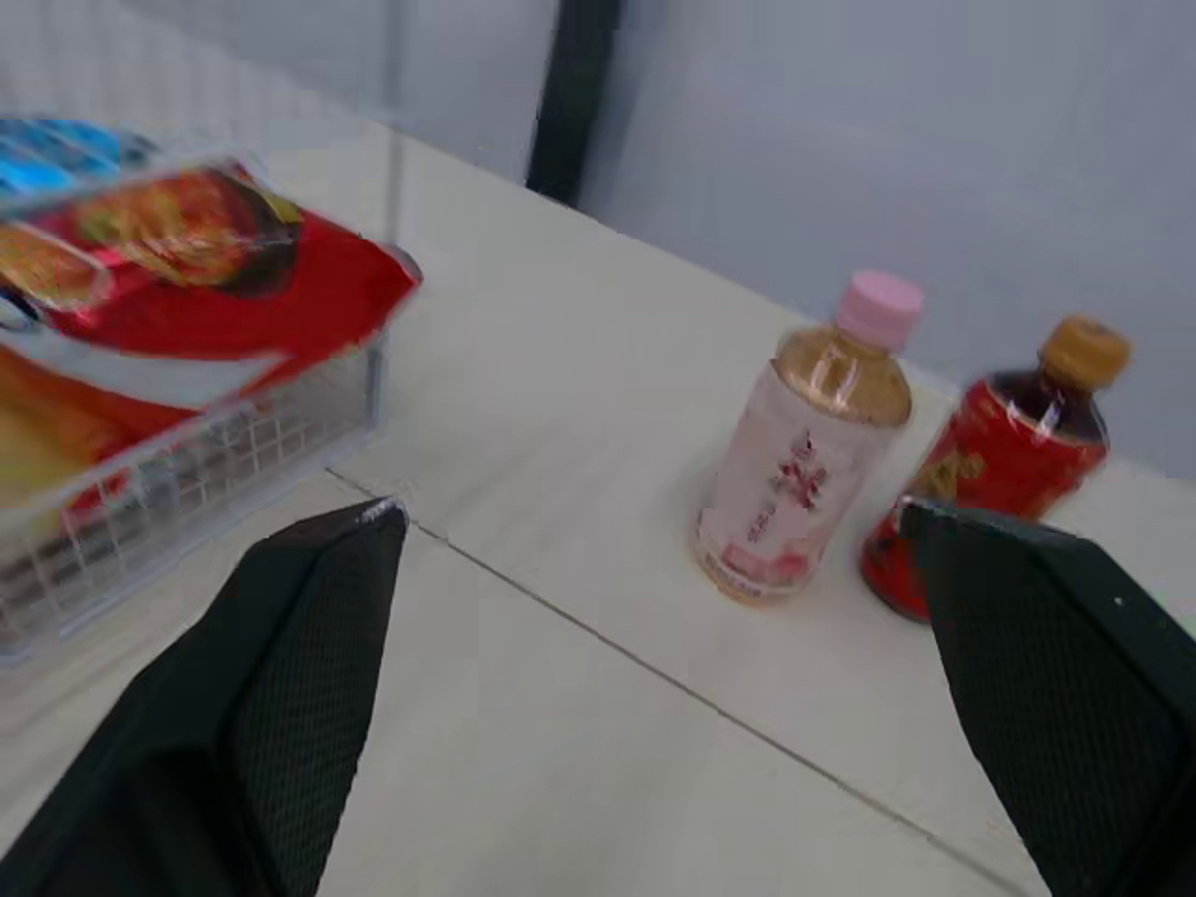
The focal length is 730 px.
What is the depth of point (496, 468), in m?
0.37
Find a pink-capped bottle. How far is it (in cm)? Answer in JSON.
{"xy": [806, 466], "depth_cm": 29.4}
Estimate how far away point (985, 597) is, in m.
0.08
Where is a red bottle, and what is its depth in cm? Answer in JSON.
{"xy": [989, 479], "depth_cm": 31.0}
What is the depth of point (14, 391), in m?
0.21
